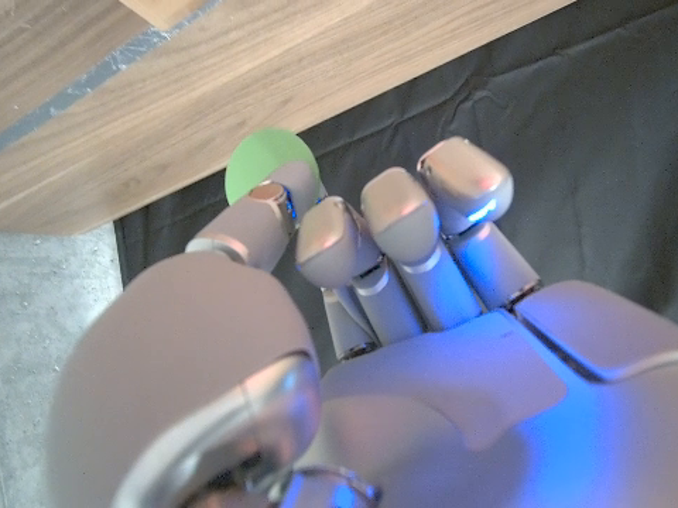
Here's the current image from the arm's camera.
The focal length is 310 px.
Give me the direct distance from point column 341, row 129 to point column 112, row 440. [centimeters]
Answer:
About 53.1 cm.
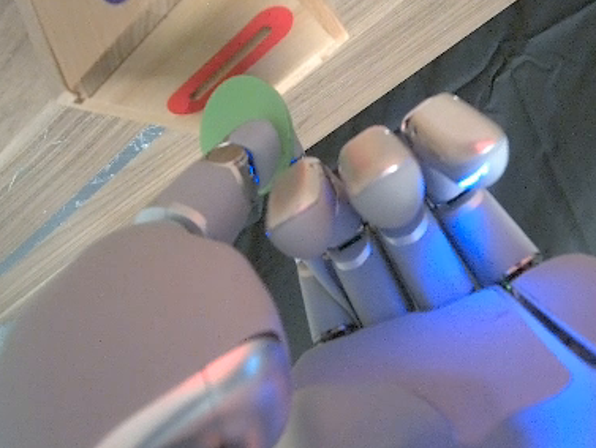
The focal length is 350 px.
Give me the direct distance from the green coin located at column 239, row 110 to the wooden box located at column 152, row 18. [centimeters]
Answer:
About 3.5 cm.
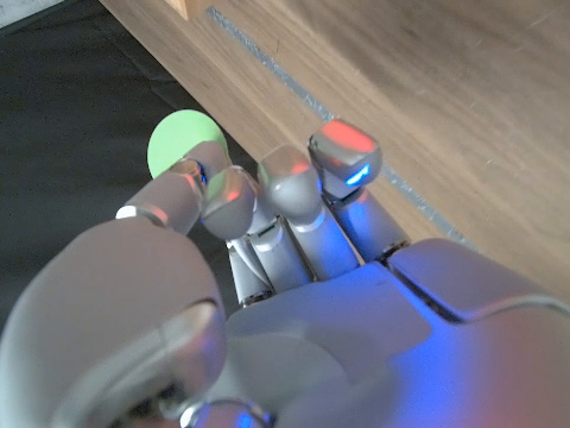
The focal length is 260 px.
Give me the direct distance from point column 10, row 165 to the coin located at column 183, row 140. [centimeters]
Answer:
About 66.8 cm.
